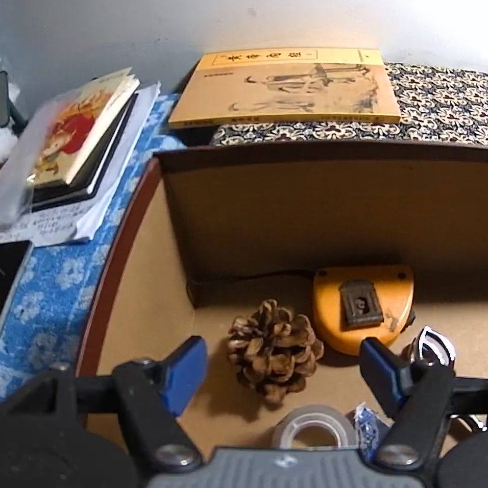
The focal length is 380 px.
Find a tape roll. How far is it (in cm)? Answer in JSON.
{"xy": [311, 427], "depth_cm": 19.1}
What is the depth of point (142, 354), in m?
0.160
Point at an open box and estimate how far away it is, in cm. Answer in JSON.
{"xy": [379, 198], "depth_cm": 19.6}
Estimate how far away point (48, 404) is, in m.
0.075
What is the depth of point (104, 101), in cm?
40.2
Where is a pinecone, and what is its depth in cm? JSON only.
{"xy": [274, 358], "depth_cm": 18.8}
